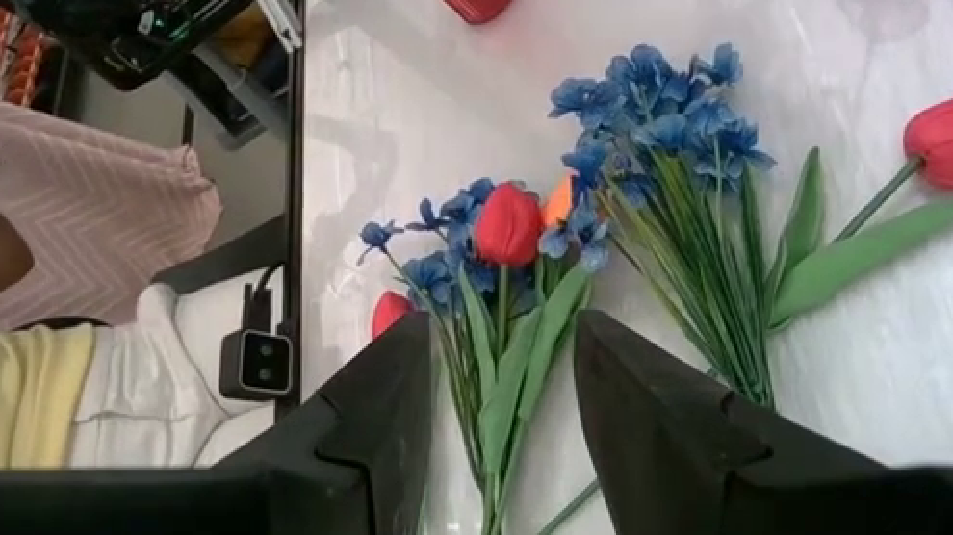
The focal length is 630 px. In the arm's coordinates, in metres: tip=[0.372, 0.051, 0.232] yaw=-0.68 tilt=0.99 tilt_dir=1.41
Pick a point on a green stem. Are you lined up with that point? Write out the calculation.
Green stem: pixel (911, 166)
Going straight down, the gripper lands at: (774, 457)
Offset right in the picture ≈ 0.082 m
Offset up in the picture ≈ 0.114 m
Picture right, in the arm's axes = (cos(yaw), sin(yaw)) = (cos(-0.68), sin(-0.68)) = (0.778, -0.629)
Picture up, in the arm's axes = (-sin(yaw), cos(yaw)) = (0.629, 0.778)
Move = offset right · picture right + offset up · picture up = 0.082 · (0.778, -0.629) + 0.114 · (0.629, 0.778) = (0.136, 0.037) m
Goal = tip + move = (0.372, 0.051) + (0.136, 0.037) = (0.508, 0.088) m
Length of the move = √(0.136² + 0.037²) = 0.141 m
Lined up (within 0.02 m)? 0.141 ≥ 0.02, so no
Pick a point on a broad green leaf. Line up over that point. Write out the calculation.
Broad green leaf: pixel (844, 260)
Going straight down, the gripper lands at: (774, 457)
Offset right in the picture ≈ 0.047 m
Offset up in the picture ≈ 0.077 m
Picture right, in the arm's axes = (cos(yaw), sin(yaw)) = (cos(-0.68), sin(-0.68)) = (0.778, -0.629)
Picture up, in the arm's axes = (-sin(yaw), cos(yaw)) = (0.629, 0.778)
Move = offset right · picture right + offset up · picture up = 0.047 · (0.778, -0.629) + 0.077 · (0.629, 0.778) = (0.085, 0.030) m
Goal = tip + move = (0.372, 0.051) + (0.085, 0.030) = (0.457, 0.081) m
Length of the move = √(0.085² + 0.030²) = 0.090 m
Lined up to begin with (within 0.02 m)? 0.090 ≥ 0.02, so no
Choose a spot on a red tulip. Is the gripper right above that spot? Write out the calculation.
Red tulip: pixel (509, 222)
Going straight down, the gripper lands at: (774, 457)
Offset right in the picture ≈ -0.098 m
Offset up in the picture ≈ 0.125 m
Picture right, in the arm's axes = (cos(yaw), sin(yaw)) = (cos(-0.68), sin(-0.68)) = (0.778, -0.629)
Picture up, in the arm's axes = (-sin(yaw), cos(yaw)) = (0.629, 0.778)
Move = offset right · picture right + offset up · picture up = -0.098 · (0.778, -0.629) + 0.125 · (0.629, 0.778) = (0.002, 0.159) m
Goal = tip + move = (0.372, 0.051) + (0.002, 0.159) = (0.374, 0.210) m
Length of the move = √(0.002² + 0.159²) = 0.159 m
Lined up (within 0.02 m)? 0.159 ≥ 0.02, so no
